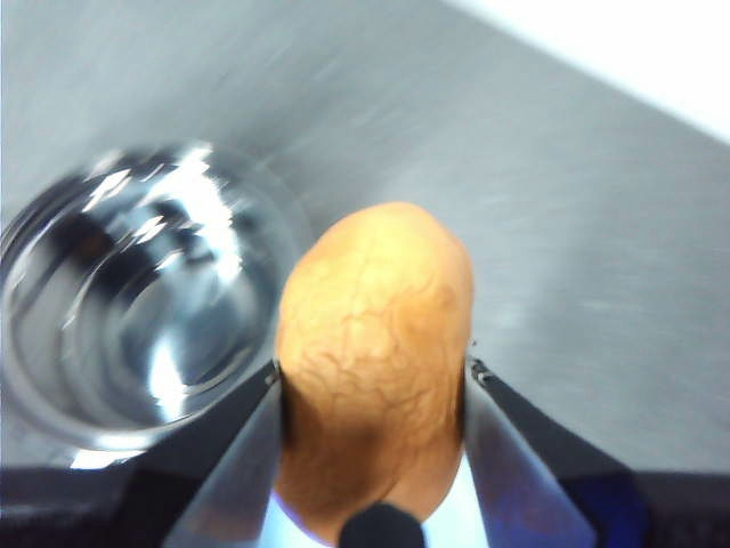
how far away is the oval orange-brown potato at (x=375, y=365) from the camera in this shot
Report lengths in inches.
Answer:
Close to 4.2in.
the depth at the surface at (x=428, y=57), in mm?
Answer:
Looks like 639mm.
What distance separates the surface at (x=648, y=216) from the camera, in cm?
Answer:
56.1cm.
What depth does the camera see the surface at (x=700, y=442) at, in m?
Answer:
Close to 0.472m.
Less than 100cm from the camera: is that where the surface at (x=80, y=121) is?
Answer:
yes
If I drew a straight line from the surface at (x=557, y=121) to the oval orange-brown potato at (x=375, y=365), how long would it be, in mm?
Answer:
I'd say 579mm.
